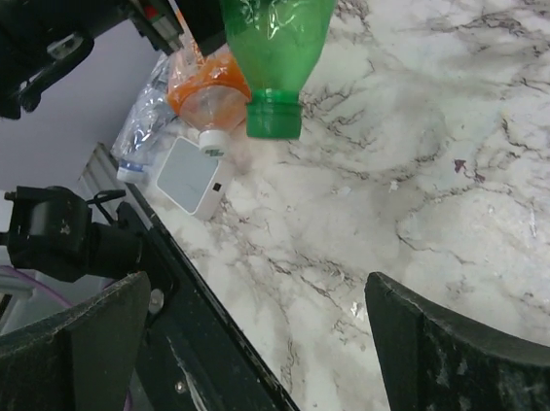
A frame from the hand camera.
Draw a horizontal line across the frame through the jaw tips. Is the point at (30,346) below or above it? Below.
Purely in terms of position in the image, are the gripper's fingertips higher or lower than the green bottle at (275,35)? Lower.
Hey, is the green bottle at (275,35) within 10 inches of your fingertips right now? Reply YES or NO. YES.
